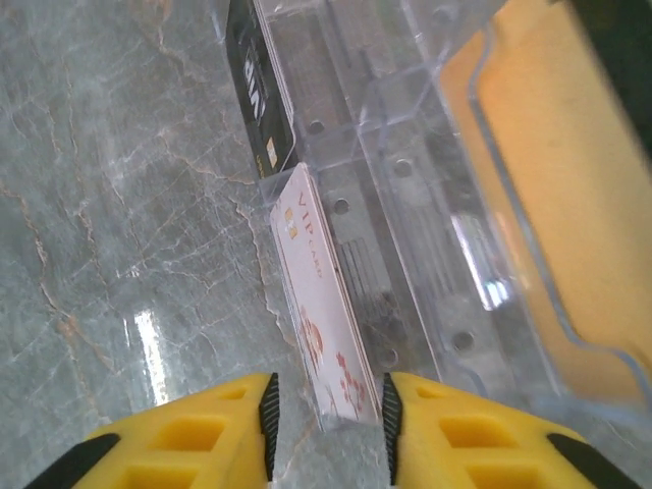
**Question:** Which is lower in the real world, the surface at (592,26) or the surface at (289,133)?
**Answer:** The surface at (289,133).

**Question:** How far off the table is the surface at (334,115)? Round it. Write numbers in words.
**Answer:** Zero centimetres.

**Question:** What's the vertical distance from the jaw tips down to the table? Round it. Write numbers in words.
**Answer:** Eight centimetres.

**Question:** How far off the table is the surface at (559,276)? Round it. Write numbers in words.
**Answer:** Eight centimetres.

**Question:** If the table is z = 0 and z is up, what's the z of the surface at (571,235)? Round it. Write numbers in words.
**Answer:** Nine centimetres.

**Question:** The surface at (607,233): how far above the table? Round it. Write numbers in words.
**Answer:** Ten centimetres.

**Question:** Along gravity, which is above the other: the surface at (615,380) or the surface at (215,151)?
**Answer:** The surface at (615,380).

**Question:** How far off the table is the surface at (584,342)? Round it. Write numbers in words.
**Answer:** Eight centimetres.

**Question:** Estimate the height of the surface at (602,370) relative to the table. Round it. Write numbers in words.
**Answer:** Nine centimetres.

